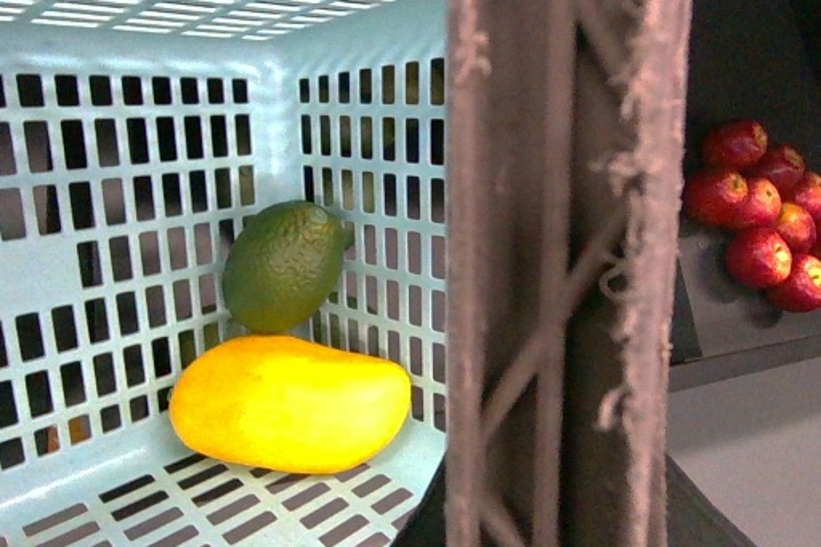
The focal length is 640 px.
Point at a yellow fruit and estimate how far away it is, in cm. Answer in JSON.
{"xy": [281, 403], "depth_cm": 28.8}
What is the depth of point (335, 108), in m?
0.321
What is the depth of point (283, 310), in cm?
31.9
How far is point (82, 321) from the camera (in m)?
0.298
